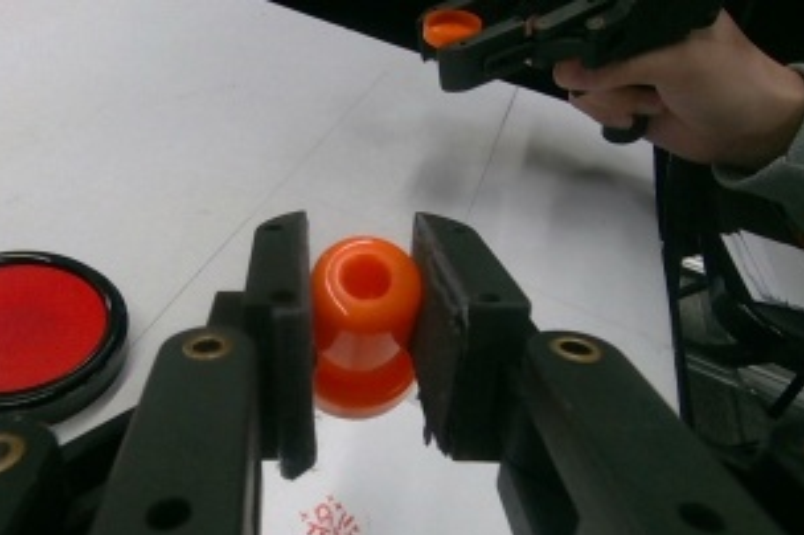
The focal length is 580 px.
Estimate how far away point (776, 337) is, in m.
0.746
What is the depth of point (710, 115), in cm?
28.3
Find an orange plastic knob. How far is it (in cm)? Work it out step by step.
Pixel: (363, 271)
Edge pixels: (366, 237), (366, 417)
Size in pixels = 417 - 237 = 180 px
Physical size ~ 3.3 cm
Depth = focal length * physical size / size in pixels = 580 * 3.3 / 180 = 10.6 cm
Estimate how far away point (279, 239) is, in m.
0.098
